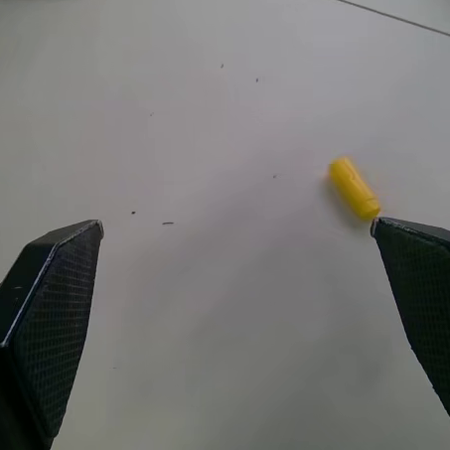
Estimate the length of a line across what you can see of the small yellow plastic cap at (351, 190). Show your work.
Physical size ≈ 1.2 cm
Edge pixels: (343, 196), (364, 182)
Apparent size = √((364 − 343)² + (196 − 182)²) = 25 px
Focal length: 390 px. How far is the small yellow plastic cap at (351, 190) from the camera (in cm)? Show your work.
Distance = focal length × physical size / apparent size = 390 × 1.2 / 25 = 18.7 cm
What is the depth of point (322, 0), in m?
0.299
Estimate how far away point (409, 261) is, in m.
0.085
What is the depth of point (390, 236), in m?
0.094
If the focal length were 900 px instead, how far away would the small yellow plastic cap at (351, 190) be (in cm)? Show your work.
Distance = focal length × physical size / apparent size = 900 × 1.2 / 25 = 43.2 cm
